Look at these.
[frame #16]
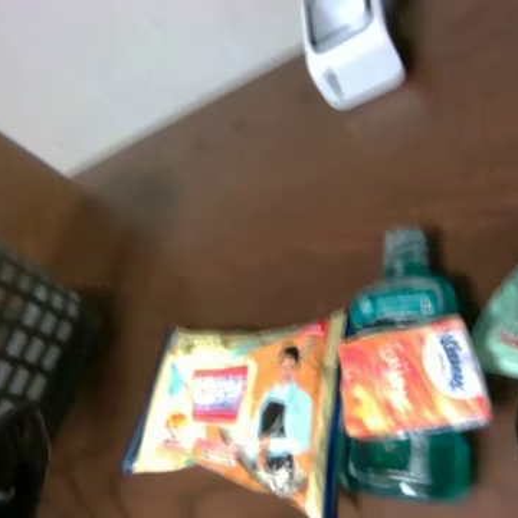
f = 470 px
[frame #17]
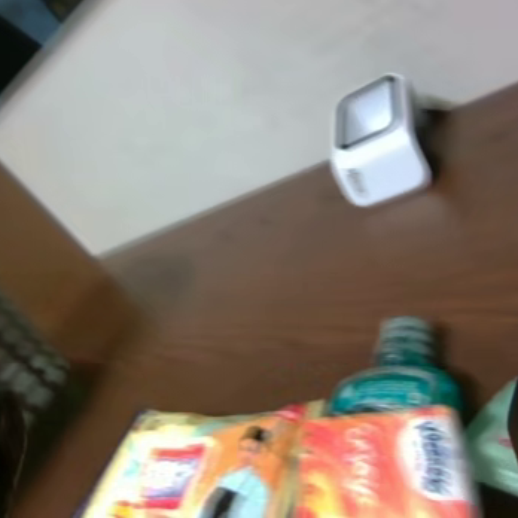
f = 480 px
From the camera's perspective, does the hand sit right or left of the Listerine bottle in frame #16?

left

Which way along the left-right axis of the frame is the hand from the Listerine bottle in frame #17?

left

